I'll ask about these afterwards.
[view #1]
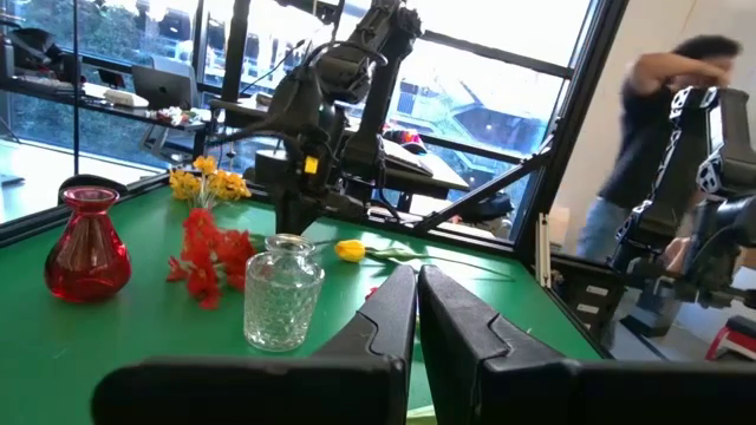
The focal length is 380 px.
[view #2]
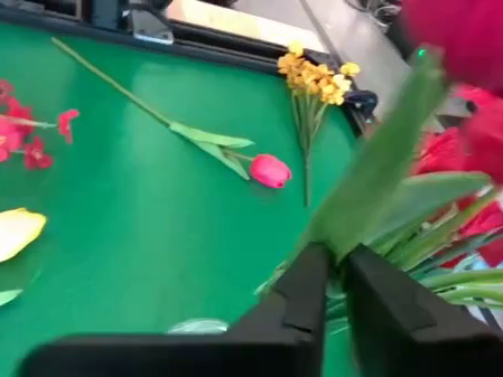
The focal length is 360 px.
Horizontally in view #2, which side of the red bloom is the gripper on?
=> Right
